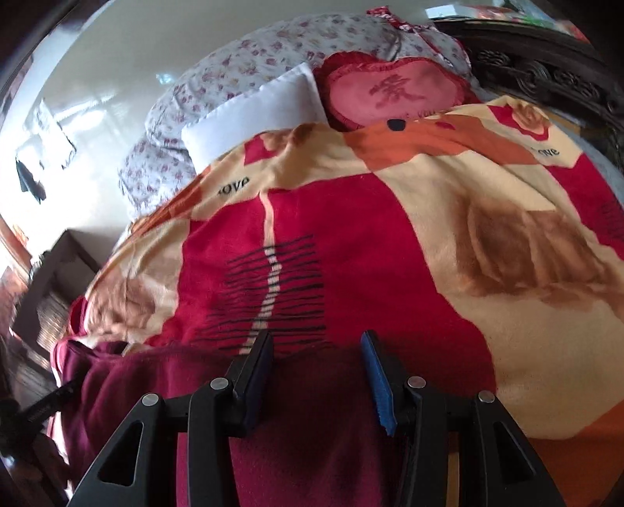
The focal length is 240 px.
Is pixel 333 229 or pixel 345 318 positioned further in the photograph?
pixel 333 229

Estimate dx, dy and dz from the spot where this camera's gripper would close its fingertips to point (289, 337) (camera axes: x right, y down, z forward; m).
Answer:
(-0.018, 0.006, 0.035)

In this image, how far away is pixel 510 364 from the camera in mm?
81

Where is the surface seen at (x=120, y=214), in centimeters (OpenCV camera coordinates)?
(-112.2, -36.1, 103.4)

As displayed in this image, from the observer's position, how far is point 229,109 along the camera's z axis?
0.486 metres

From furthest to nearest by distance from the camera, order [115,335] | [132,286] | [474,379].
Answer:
1. [132,286]
2. [115,335]
3. [474,379]

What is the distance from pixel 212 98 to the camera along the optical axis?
1.700 ft

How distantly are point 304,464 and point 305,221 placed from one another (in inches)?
7.76

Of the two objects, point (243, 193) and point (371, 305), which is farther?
point (243, 193)

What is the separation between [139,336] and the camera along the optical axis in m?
0.200

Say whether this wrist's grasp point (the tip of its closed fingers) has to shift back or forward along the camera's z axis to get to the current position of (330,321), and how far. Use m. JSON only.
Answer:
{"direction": "forward", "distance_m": 0.036}

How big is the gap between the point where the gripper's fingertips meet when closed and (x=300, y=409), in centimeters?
4.0

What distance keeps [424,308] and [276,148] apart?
0.294 m

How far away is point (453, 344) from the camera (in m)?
0.101

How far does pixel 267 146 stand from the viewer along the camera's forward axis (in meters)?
0.318

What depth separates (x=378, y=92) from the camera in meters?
0.439

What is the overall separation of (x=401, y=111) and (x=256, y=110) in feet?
1.109

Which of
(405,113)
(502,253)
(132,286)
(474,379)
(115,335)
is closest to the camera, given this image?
(474,379)

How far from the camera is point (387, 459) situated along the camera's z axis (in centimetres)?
7.7

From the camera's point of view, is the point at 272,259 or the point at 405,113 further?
the point at 405,113

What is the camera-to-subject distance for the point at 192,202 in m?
0.319

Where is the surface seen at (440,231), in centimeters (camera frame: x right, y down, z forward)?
(9.8, -3.5, 16.6)

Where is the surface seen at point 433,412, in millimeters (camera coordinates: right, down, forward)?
(38, 43, 60)

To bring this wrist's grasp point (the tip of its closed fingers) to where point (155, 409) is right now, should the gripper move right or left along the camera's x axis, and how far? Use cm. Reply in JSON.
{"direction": "left", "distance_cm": 5.4}

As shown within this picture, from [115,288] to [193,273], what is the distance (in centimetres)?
15.2

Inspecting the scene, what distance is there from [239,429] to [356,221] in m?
0.182

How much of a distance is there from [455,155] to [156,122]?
84.5 centimetres
